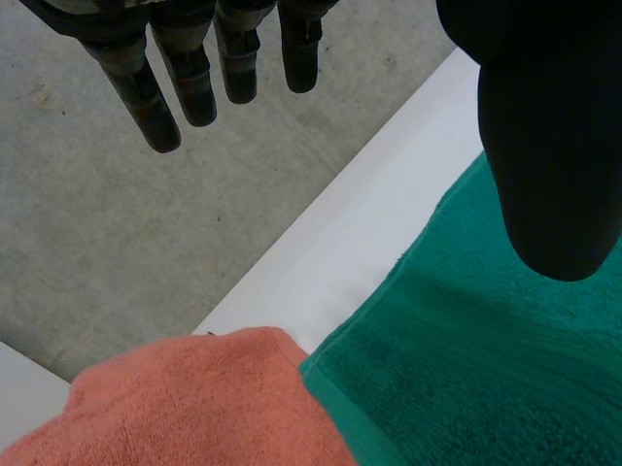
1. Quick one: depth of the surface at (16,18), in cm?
53.0
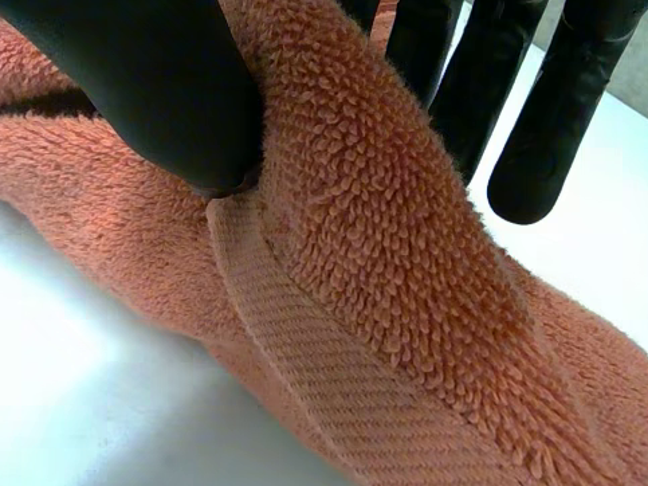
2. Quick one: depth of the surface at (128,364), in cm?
17.3
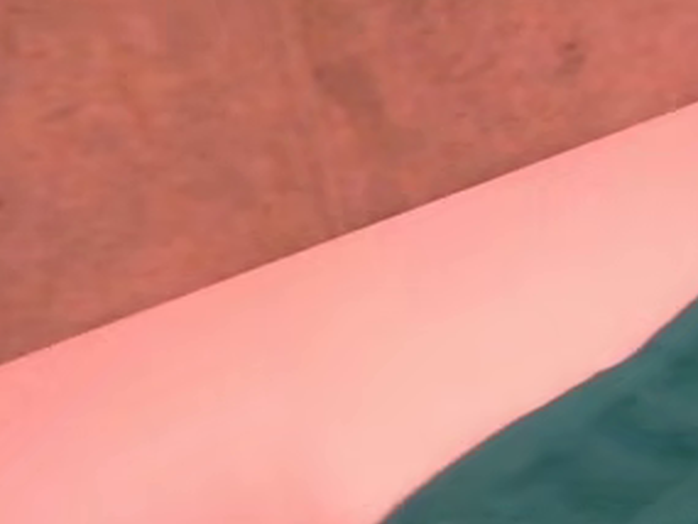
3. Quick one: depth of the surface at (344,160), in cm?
68.7
